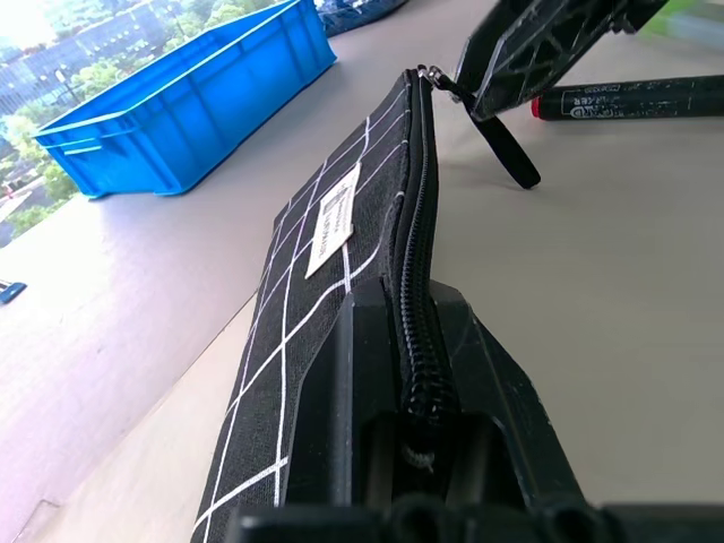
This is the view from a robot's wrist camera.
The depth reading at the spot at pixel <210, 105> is 43cm.
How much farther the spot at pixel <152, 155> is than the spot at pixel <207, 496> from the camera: 26cm.
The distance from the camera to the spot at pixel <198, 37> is 62cm.
